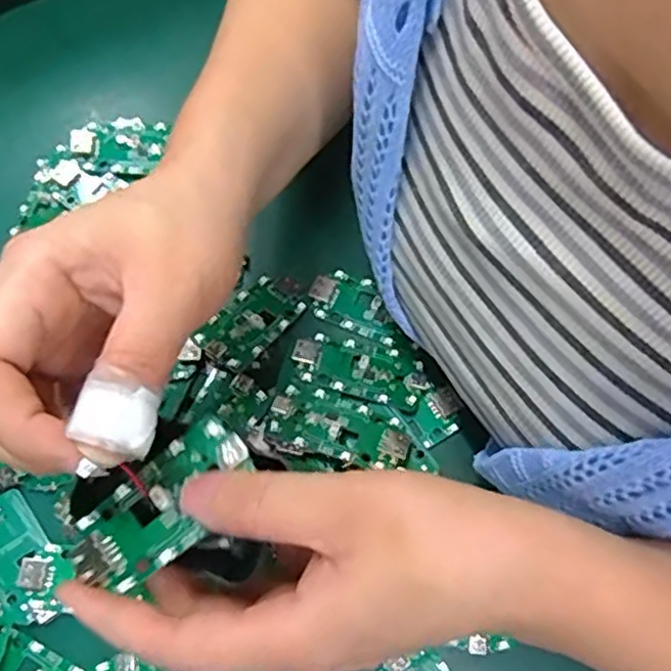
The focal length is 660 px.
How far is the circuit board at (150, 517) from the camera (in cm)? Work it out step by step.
Edge pixels: (69, 553), (258, 553)
True size: about 6.0 cm
Apparent size = 258 - 69 = 189 px
Depth = focal length * true size / apparent size = 660 * 6.0 / 189 = 21.0 cm
